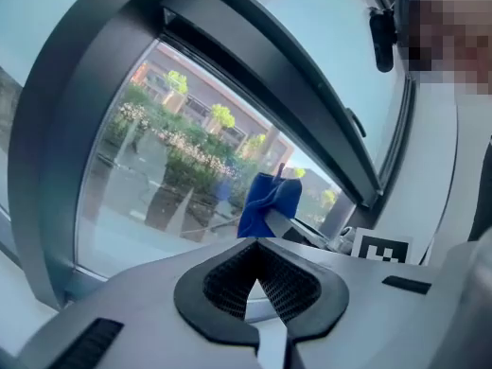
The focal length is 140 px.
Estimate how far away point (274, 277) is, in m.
0.081
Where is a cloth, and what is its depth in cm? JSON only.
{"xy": [270, 203], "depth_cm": 20.0}
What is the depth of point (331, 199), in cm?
55.7
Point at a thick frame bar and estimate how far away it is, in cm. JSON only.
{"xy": [260, 70], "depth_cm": 19.2}
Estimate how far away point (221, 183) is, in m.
0.340
